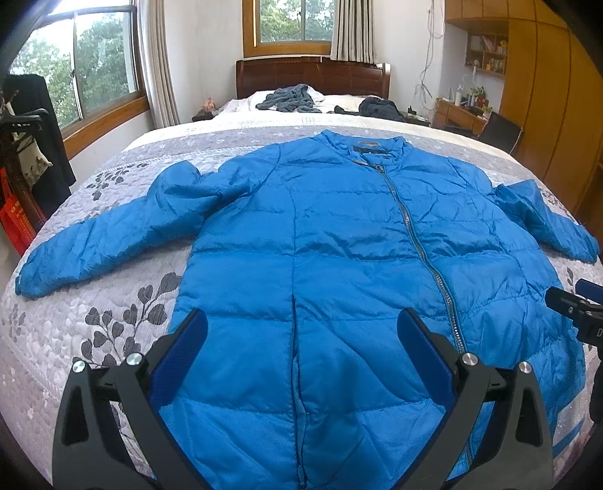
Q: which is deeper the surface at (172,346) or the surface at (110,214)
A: The surface at (110,214)
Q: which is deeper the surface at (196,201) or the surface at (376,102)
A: The surface at (376,102)
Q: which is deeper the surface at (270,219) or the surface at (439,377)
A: The surface at (270,219)
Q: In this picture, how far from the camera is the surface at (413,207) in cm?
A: About 26.8 cm
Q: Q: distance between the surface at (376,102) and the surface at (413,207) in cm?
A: About 73.9 cm
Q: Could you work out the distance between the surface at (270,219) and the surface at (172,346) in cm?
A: About 18.2 cm
